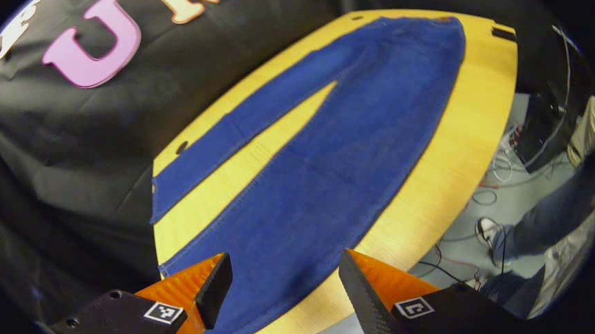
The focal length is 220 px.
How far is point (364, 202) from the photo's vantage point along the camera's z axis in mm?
235

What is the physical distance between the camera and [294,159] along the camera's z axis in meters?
0.33

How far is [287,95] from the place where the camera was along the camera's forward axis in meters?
0.47

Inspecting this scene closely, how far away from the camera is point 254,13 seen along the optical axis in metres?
0.58

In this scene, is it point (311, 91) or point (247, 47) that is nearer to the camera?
point (311, 91)

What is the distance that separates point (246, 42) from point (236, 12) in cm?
13.7

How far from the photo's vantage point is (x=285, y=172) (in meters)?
0.32

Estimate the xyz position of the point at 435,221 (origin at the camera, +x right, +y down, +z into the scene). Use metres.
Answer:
(0.142, 0.062, 0.186)

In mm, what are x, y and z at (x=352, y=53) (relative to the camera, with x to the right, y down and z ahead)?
(143, -322, 472)

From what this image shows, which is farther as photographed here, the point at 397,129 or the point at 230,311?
the point at 397,129

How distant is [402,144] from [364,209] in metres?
0.11

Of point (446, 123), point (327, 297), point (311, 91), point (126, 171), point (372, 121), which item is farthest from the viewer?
point (126, 171)

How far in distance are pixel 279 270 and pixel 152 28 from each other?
29.02 inches

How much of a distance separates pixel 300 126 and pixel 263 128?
8.7 cm

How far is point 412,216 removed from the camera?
0.662ft

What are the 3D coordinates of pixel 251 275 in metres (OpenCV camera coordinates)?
(-0.054, 0.150, 0.234)

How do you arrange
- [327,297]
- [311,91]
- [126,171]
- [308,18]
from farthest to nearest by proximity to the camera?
[308,18], [126,171], [311,91], [327,297]

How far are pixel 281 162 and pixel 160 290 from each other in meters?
0.28

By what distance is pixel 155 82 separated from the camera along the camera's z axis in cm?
52.0

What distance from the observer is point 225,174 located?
0.39 m

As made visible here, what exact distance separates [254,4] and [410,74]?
0.61 m

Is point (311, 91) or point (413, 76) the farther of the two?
point (311, 91)

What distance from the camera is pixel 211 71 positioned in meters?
0.61
